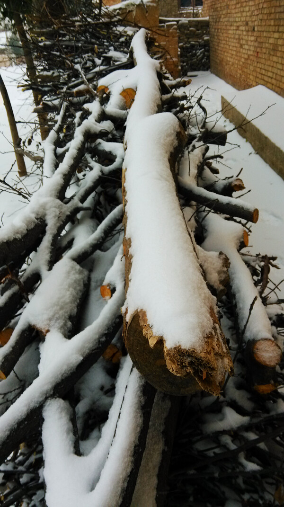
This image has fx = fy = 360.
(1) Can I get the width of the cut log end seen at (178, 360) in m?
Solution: About 0.22 m, judging by the image.
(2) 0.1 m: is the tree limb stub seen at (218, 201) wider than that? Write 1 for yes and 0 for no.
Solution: 0
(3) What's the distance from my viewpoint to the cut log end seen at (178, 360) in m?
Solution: Close to 0.80 m.
